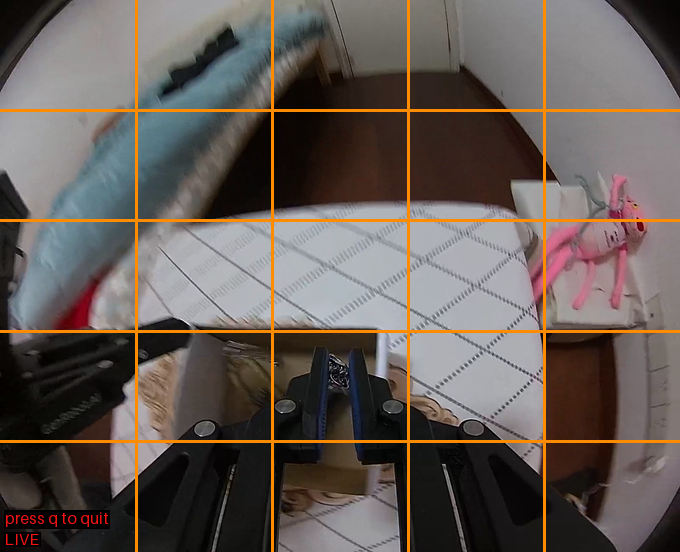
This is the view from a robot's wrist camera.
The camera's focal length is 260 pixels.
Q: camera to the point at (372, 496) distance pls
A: 18.1 cm.
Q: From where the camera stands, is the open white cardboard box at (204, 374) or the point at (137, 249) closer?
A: The open white cardboard box at (204, 374).
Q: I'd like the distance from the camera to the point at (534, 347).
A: 20.1 cm.
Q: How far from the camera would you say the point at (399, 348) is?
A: 23.8 cm.
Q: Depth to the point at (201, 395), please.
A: 21.9 cm.
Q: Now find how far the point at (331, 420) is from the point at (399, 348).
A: 9.3 cm.
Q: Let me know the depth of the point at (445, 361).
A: 22.2 cm.
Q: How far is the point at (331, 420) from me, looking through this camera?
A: 22.1 cm.
